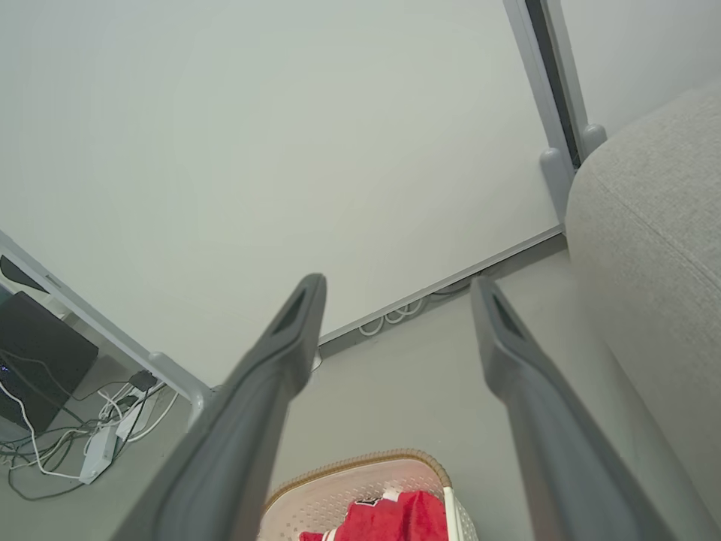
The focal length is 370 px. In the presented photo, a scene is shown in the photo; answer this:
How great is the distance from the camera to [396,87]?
56.7cm

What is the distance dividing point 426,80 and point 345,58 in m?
0.127

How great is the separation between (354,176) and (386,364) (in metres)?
0.404

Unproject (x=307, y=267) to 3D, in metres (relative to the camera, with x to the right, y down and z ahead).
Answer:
(-0.105, -0.007, 0.754)

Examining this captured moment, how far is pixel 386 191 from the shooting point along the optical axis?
66.5 cm

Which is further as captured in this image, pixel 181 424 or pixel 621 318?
pixel 181 424

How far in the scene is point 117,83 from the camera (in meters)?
0.575

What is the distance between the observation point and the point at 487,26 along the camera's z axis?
51.6 centimetres

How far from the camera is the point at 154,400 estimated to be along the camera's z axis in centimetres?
126.7

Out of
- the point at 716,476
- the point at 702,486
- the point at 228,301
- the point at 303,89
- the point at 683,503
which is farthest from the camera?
the point at 228,301

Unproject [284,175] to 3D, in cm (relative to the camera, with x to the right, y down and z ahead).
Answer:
(-13.1, -16.5, 65.2)

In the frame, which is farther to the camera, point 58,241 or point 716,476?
point 58,241

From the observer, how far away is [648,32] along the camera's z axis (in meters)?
0.508

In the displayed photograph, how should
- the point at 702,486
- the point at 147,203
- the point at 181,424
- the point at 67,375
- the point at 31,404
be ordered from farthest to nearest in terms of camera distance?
1. the point at 67,375
2. the point at 31,404
3. the point at 181,424
4. the point at 147,203
5. the point at 702,486

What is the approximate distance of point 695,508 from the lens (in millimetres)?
353

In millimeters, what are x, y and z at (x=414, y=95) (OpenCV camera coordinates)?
(86, -279, 573)

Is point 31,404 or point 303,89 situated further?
point 31,404

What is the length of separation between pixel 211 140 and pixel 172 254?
0.249 m

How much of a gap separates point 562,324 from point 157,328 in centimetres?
83.9

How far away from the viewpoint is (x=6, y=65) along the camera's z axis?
56.2cm

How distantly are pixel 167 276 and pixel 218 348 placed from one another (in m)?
0.212

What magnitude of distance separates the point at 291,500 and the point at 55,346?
1.795 m

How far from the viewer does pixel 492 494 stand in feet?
1.613
